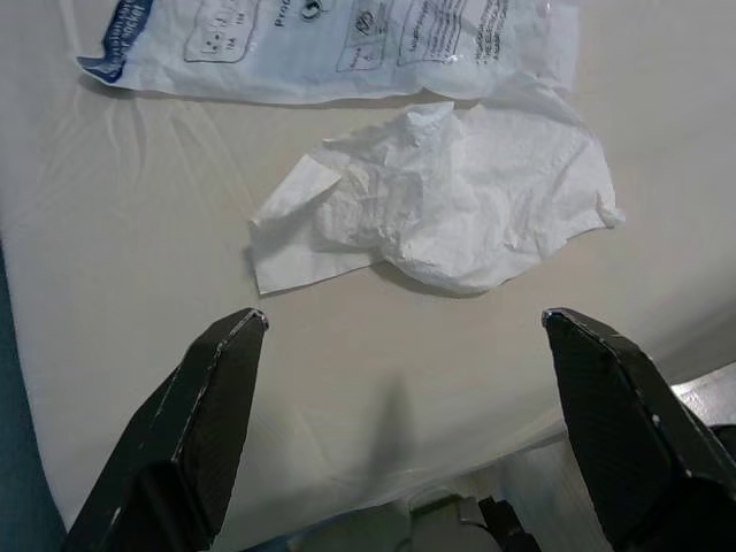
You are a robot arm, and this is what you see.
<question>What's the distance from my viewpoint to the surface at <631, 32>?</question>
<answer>22.1 centimeters</answer>
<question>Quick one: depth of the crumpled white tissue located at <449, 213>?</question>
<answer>20.9 centimeters</answer>
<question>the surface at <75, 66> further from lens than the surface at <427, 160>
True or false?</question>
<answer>true</answer>
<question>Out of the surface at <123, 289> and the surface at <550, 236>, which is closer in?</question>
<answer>the surface at <550, 236></answer>
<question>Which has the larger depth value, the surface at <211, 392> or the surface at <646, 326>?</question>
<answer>the surface at <646, 326></answer>
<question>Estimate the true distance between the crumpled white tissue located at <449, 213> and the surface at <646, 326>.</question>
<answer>9.3 centimeters</answer>
